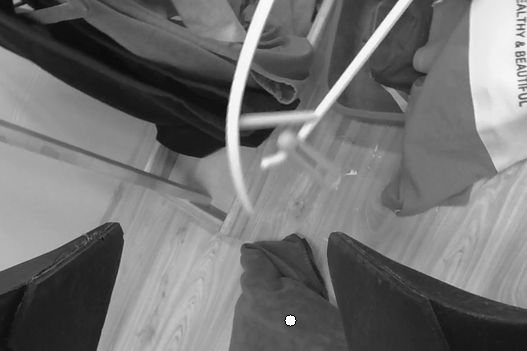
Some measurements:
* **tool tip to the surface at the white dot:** 29.9 centimeters
